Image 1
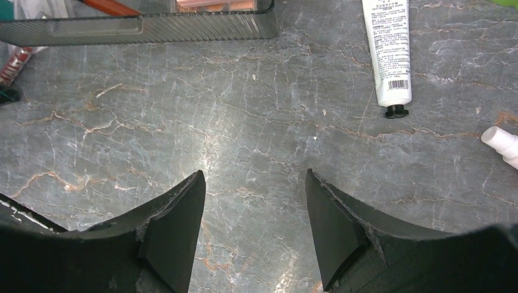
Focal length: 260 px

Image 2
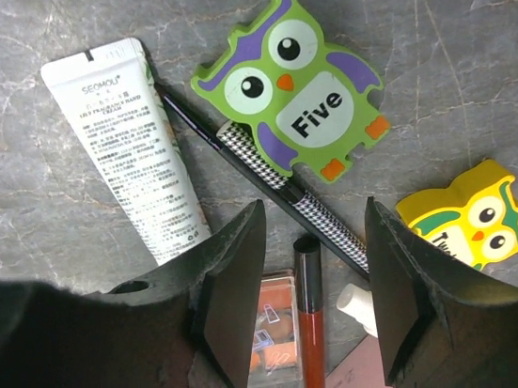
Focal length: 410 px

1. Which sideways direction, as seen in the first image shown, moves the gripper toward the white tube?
Right.
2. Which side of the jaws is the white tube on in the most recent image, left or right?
Left.
